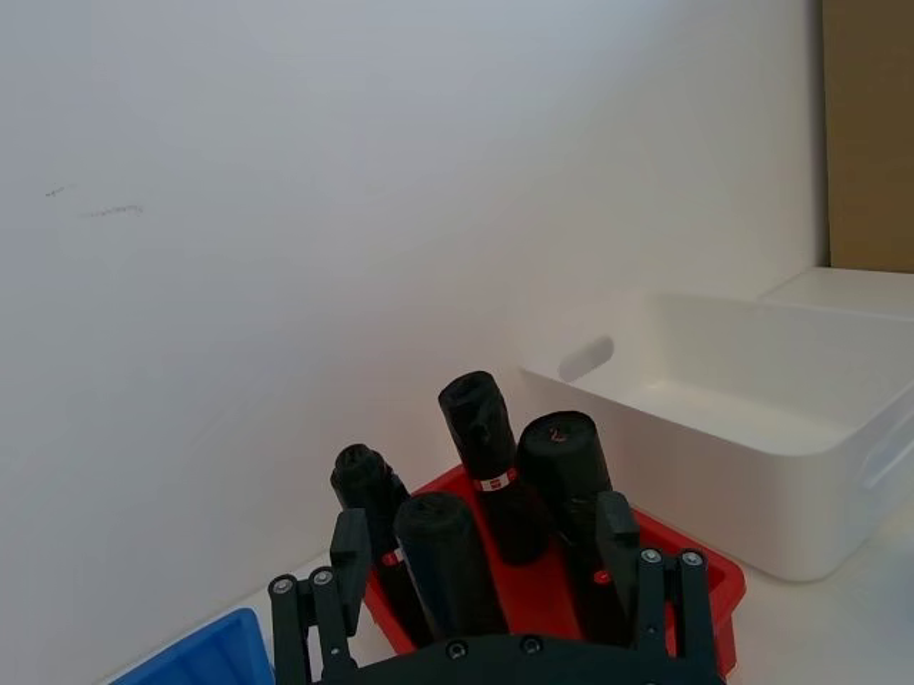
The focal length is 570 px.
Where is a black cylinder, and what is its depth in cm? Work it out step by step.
Position in the image: (436, 528)
Endpoints: (415, 581), (484, 555)
Size in the image = sqrt((484 - 415)^2 + (581 - 555)^2) = 74 px
Real size ≈ 3.7 cm
Distance = focal length * real size / size in the image = 570 * 3.7 / 74 = 28.5 cm
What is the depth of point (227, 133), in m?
0.441
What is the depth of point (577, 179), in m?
0.608
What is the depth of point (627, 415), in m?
0.417
